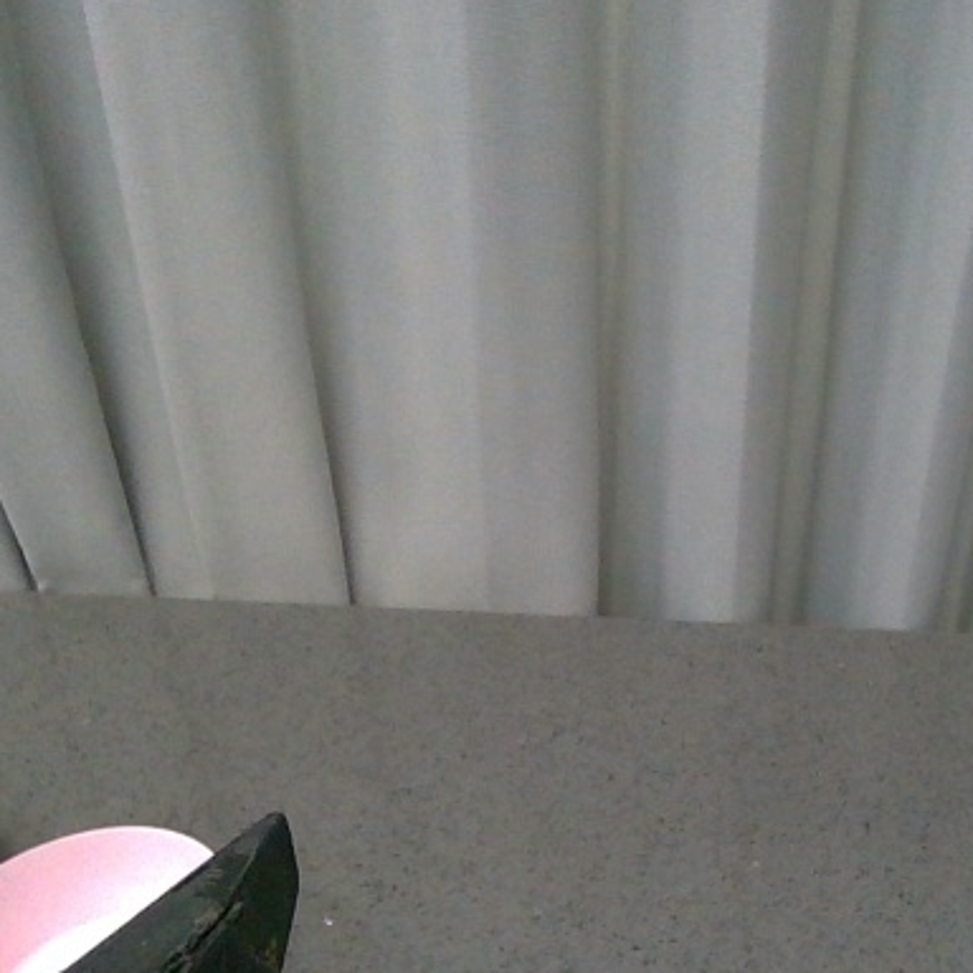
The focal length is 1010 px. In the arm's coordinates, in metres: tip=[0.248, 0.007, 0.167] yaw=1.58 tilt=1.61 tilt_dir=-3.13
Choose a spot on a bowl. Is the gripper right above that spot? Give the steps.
Bowl: pixel (36, 918)
Spot straight below the gripper: below the picture
Error right in the picture: about -0.261 m
Error up in the picture: about 0.241 m
Picture right, in the arm's axes = (cos(yaw), sin(yaw)) = (cos(1.58), sin(1.58)) = (-0.009, 1.000)
Picture up, in the arm's axes = (-sin(yaw), cos(yaw)) = (-1.000, -0.009)
Move = error right * picture right + error up * picture up = -0.261 * (-0.009, 1.000) + 0.241 * (-1.000, -0.009) = (-0.239, -0.263) m
Goal = tip + move = (0.248, 0.007) + (-0.239, -0.263) = (0.009, -0.256) m
Distance to move = sqrt((-0.239)^2 + (-0.263)^2) = 0.355 m
Lined up (within 0.02 m)? 0.355 >= 0.02, so no
